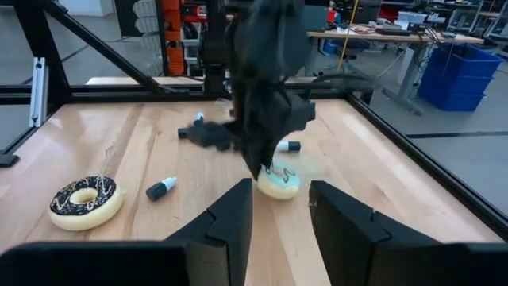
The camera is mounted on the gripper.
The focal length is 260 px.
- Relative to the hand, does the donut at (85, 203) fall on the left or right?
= left
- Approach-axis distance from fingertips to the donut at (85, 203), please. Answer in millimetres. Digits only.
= 177
